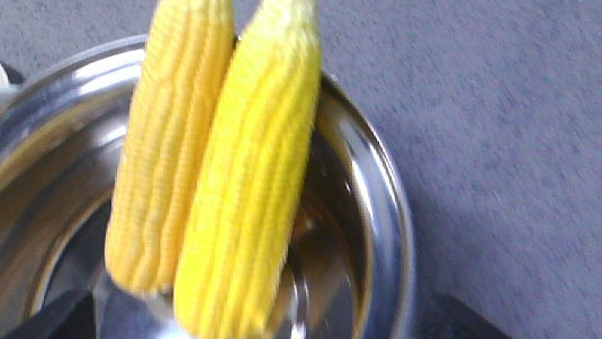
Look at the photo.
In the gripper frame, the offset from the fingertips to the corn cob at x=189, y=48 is 30 millimeters left, 41 millimeters up and 158 millimeters forward.
